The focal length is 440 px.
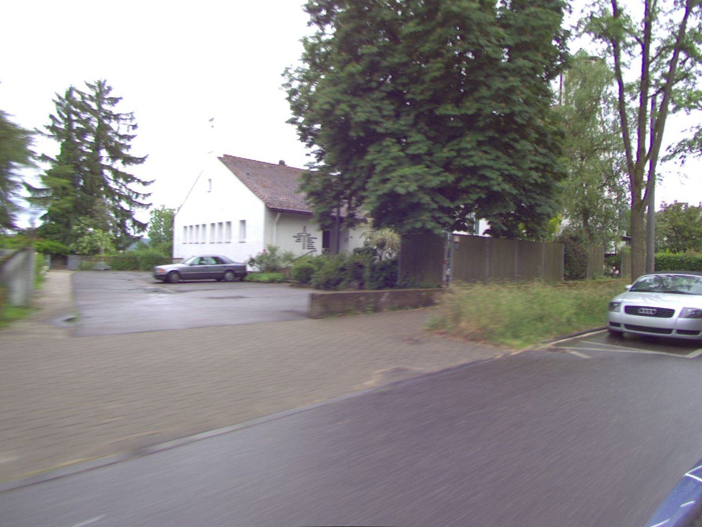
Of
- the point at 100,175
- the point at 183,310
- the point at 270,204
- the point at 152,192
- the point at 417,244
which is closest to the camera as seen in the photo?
the point at 183,310

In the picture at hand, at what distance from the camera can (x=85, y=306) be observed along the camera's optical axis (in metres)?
11.0

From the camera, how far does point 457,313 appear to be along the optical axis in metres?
8.94

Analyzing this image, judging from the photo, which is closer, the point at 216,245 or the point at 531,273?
the point at 531,273

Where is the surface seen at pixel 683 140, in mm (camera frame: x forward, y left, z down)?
(26668, -20388, -7256)

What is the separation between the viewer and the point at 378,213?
19.1m

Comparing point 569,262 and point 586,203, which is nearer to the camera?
point 569,262

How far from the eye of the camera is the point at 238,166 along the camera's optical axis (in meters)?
29.0

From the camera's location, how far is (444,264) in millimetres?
13762

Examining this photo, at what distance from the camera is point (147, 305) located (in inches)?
453

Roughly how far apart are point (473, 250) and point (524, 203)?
3970mm

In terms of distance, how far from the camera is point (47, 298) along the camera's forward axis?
40.8 ft

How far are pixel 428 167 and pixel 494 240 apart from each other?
15.0 feet

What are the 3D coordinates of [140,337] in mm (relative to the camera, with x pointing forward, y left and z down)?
(7164, 3469, 1166)

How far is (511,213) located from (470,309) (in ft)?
32.2

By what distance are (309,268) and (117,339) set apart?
1276cm

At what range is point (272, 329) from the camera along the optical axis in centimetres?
817

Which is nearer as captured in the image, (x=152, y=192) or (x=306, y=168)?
(x=306, y=168)

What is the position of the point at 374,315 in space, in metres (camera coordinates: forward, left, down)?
(10.13, -0.55, 1.17)

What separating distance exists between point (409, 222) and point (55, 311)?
915 centimetres

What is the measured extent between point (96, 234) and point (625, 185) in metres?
41.3

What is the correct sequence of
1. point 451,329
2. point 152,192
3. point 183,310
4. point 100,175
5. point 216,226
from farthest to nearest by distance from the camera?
1. point 152,192
2. point 100,175
3. point 216,226
4. point 183,310
5. point 451,329

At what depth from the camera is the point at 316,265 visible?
65.3 feet
